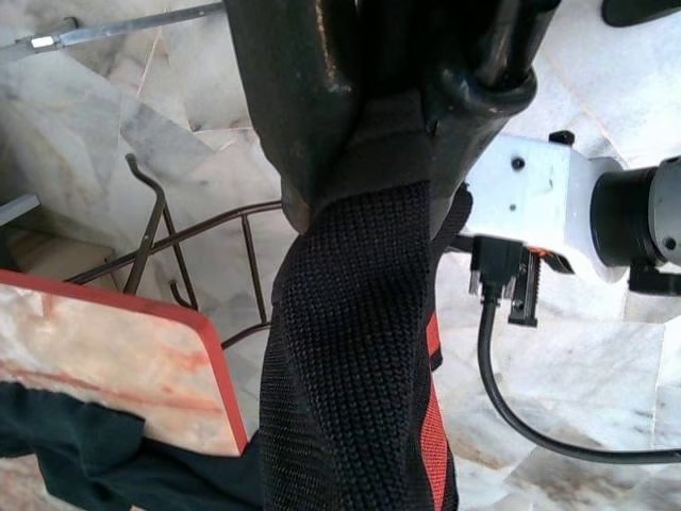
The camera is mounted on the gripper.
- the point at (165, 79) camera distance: 1.019 meters.
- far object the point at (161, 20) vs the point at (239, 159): The point at (239, 159).
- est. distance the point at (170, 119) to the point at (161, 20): 0.318 meters.
